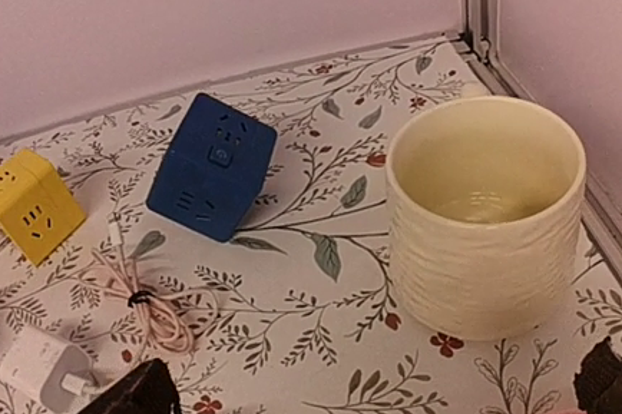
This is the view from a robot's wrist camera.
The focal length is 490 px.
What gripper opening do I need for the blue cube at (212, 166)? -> 59 millimetres
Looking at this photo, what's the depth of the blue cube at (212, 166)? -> About 263 millimetres from the camera.
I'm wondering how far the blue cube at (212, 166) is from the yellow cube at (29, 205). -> Around 157 millimetres.
